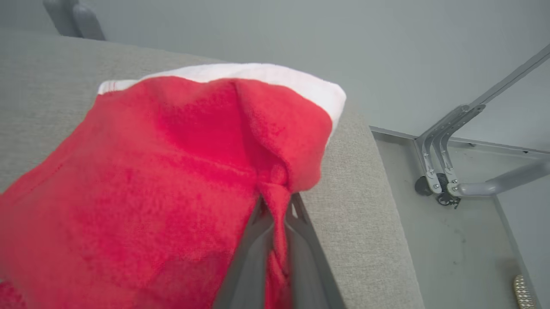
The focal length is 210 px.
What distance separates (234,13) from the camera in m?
0.42

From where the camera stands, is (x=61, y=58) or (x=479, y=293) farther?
(x=479, y=293)

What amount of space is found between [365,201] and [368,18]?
0.42 meters

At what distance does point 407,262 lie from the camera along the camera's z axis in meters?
0.18

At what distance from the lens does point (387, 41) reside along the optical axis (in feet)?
1.49

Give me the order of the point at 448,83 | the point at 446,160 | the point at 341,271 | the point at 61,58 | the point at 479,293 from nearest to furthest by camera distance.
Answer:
the point at 341,271, the point at 61,58, the point at 448,83, the point at 479,293, the point at 446,160

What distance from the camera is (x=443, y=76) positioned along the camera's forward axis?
51.5 cm

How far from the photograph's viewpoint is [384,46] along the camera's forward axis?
0.46m

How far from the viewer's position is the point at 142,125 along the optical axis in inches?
5.16

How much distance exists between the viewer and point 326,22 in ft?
1.41

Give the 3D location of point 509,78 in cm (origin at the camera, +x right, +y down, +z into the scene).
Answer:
(59.6, -23.8, 50.4)

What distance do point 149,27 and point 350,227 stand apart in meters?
0.56

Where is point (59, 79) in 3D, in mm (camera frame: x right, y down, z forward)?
(-183, -78, 171)

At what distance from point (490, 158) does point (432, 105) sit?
551mm

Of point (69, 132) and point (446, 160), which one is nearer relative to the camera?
point (69, 132)

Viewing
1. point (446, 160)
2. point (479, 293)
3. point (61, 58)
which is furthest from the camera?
point (446, 160)

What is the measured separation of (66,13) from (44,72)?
0.43 metres

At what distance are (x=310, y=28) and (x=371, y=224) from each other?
0.43m

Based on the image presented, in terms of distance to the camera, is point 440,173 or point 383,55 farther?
point 440,173

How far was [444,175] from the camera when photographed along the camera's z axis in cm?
71.8

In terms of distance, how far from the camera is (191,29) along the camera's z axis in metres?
0.45

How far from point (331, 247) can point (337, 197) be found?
45 millimetres

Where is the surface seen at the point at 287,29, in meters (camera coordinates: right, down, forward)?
(0.026, -0.301, 0.444)
